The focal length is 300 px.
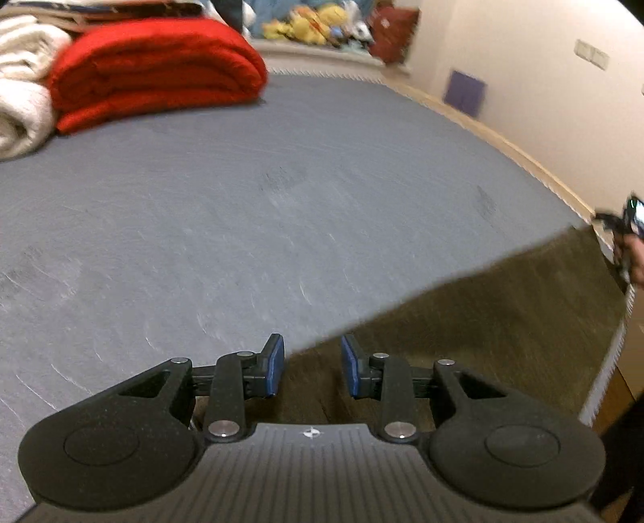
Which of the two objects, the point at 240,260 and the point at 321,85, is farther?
the point at 321,85

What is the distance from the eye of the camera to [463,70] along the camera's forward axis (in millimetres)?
1211

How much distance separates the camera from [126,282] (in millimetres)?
273

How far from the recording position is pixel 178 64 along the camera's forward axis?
0.531 meters

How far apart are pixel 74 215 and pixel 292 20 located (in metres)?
1.472

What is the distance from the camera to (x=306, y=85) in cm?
99.0

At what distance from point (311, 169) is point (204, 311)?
1.066 feet

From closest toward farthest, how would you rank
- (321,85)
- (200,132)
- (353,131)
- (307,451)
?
(307,451) → (200,132) → (353,131) → (321,85)

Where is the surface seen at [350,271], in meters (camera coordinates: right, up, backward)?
(0.041, -0.003, -0.340)

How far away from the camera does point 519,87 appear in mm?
988

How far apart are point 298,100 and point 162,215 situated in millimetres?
651

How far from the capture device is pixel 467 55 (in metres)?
1.156

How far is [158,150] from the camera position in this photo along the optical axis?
47.8 cm

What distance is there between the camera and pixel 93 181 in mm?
385

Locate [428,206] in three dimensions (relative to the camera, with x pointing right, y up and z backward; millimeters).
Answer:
(193, 106, -479)

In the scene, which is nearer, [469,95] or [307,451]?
[307,451]

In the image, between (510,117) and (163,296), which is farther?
(510,117)

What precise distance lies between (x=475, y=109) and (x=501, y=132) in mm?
174

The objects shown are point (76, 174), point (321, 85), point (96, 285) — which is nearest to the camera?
point (96, 285)

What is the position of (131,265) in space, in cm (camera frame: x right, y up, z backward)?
(-20.1, 0.4, -28.9)

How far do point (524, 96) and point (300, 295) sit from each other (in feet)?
4.844

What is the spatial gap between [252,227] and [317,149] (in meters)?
0.284

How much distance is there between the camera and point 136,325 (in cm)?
24.3
